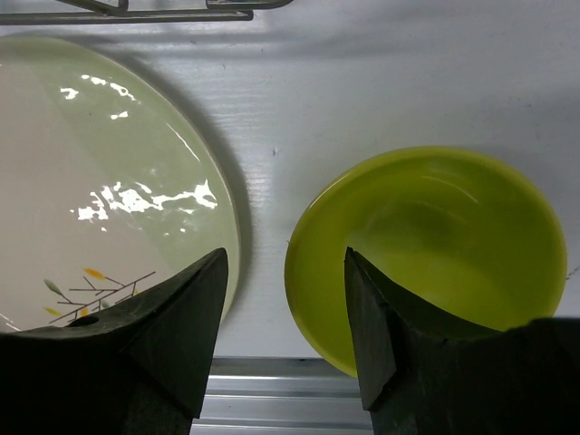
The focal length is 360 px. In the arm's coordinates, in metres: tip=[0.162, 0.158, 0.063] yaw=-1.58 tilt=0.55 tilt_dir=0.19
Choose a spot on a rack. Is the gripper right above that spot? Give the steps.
Rack: pixel (196, 14)
Going straight down, the gripper lands at: (285, 258)
Offset right in the image ≈ -0.051 m
Offset up in the image ≈ 0.103 m
Image right, in the arm's axes = (cos(yaw), sin(yaw)) = (cos(-1.58), sin(-1.58)) = (-0.009, -1.000)
Image up, in the arm's axes = (-sin(yaw), cos(yaw)) = (1.000, -0.009)
Move = offset right × image right + offset up × image up = -0.051 × (-0.009, -1.000) + 0.103 × (1.000, -0.009) = (0.103, 0.050) m
Goal = tip + move = (0.162, 0.158) + (0.103, 0.050) = (0.265, 0.208) m
Length of the move = √(0.103² + 0.050²) = 0.114 m
Lined up (within 0.02 m)? 0.114 ≥ 0.02, so no
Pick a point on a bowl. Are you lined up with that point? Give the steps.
Bowl: pixel (449, 221)
Going straight down, the gripper lands at: (285, 258)
Offset right in the image ≈ 0.078 m
Offset up in the image ≈ 0.004 m
Image right, in the arm's axes = (cos(yaw), sin(yaw)) = (cos(-1.58), sin(-1.58)) = (-0.009, -1.000)
Image up, in the arm's axes = (-sin(yaw), cos(yaw)) = (1.000, -0.009)
Move = offset right × image right + offset up × image up = 0.078 × (-0.009, -1.000) + 0.004 × (1.000, -0.009) = (0.003, -0.078) m
Goal = tip + move = (0.162, 0.158) + (0.003, -0.078) = (0.165, 0.080) m
Length of the move = √(0.003² + (-0.078)²) = 0.078 m
Lined up (within 0.02 m)? 0.078 ≥ 0.02, so no
